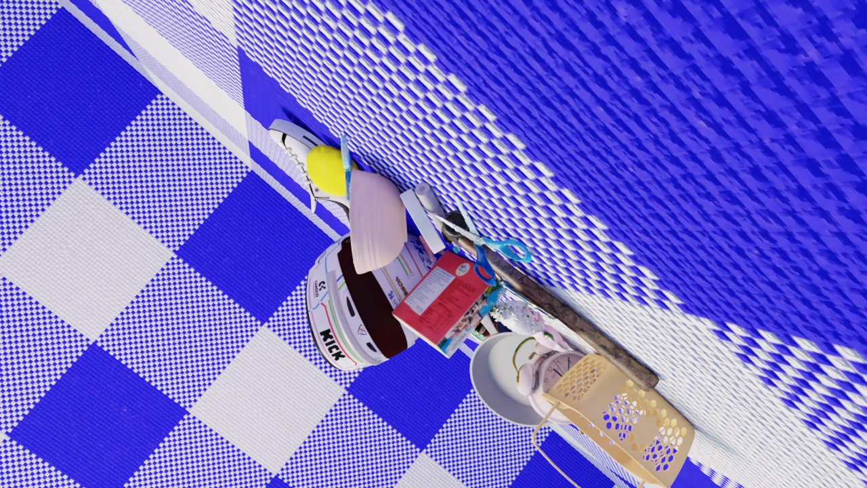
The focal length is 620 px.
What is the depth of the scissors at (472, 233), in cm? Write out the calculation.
Edges: (441, 216), (489, 283)
True size parallel to the image plane ≈ 9.8 cm
Apparent size = √((489 - 441)² + (283 - 216)²) = 82 px
Depth = focal length · true size / apparent size = 620 · 9.8 / 82 = 74.1 cm
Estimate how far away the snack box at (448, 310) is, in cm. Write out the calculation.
Edges: (474, 262), (414, 334)
True size parallel to the image plane ≈ 14.8 cm
Apparent size = √((474 - 414)² + (334 - 262)²) = 94 px
Depth = focal length · true size / apparent size = 620 · 14.8 / 94 = 97.6 cm
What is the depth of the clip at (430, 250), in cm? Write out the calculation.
Edges: (418, 237), (442, 254)
True size parallel to the image plane ≈ 5.1 cm
Apparent size = √((442 - 418)² + (254 - 237)²) = 29 px
Depth = focal length · true size / apparent size = 620 · 5.1 / 29 = 109.0 cm
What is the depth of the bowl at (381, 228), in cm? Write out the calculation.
Edges: (362, 170), (368, 272)
True size parallel to the image plane ≈ 14.9 cm
Apparent size = √((368 - 362)² + (272 - 170)²) = 102 px
Depth = focal length · true size / apparent size = 620 · 14.9 / 102 = 90.6 cm
